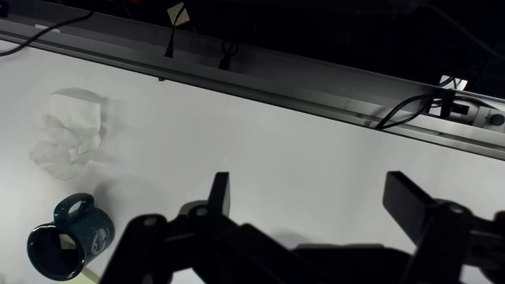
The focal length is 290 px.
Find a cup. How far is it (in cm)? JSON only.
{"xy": [57, 241], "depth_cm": 52.3}
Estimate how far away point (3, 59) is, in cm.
52.8
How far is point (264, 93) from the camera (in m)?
0.488
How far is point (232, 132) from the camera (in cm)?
49.6
